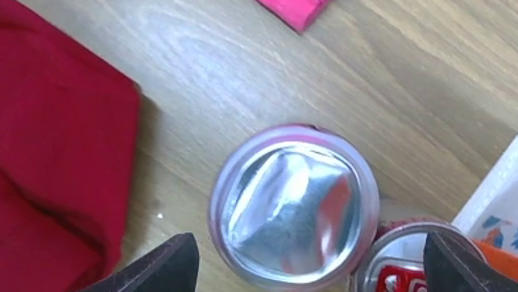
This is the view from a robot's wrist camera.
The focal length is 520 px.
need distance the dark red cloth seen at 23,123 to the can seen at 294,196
19.6 cm.
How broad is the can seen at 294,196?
5.4 cm.
